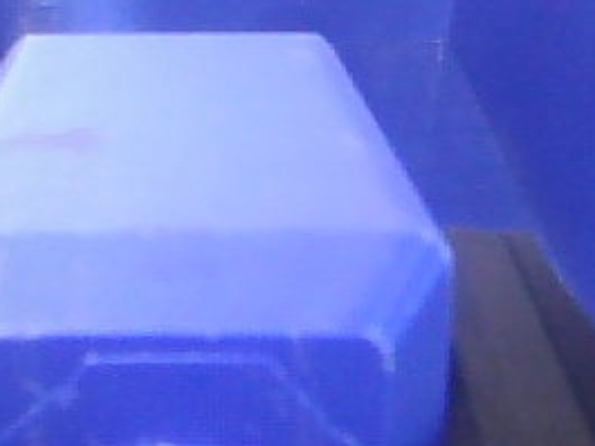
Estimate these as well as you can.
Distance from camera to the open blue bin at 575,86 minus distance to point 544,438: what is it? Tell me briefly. About 454 millimeters further away.
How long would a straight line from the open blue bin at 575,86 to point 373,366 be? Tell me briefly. Estimated: 482 millimeters.
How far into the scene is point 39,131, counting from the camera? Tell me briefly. Estimated at 95 millimeters.
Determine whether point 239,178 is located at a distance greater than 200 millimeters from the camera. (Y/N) N
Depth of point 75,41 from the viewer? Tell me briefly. That's 114 millimeters.
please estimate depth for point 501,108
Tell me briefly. The camera is 631 millimeters from point 501,108.
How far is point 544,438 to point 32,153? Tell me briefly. Approximately 44 millimeters.
